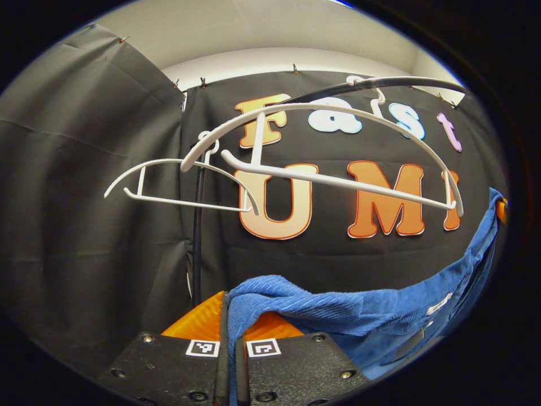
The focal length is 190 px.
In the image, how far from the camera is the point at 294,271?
0.62 m

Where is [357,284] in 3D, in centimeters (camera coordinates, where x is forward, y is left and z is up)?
(55.5, -33.8, -32.6)

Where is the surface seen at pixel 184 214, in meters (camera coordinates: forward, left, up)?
(0.742, 0.378, -0.056)

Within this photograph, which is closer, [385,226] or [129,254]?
[129,254]

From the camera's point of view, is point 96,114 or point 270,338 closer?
point 270,338

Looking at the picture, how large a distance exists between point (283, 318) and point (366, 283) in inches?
24.68

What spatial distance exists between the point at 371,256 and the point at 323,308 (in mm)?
594

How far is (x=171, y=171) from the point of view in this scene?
73.5 cm

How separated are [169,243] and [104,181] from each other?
408mm

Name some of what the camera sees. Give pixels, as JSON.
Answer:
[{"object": "small white tag", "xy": [438, 305]}, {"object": "dark rail", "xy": [382, 85]}, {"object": "blue corduroy garment", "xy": [360, 314]}]

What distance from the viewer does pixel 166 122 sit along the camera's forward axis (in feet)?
2.35

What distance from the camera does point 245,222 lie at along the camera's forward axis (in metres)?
0.69

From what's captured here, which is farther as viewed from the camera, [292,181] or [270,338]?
[292,181]

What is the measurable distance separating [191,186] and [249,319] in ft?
2.55

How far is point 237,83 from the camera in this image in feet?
2.61

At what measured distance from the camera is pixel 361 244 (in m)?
0.58

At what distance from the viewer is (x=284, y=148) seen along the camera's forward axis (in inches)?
26.52

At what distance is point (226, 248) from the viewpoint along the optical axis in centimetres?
70.2
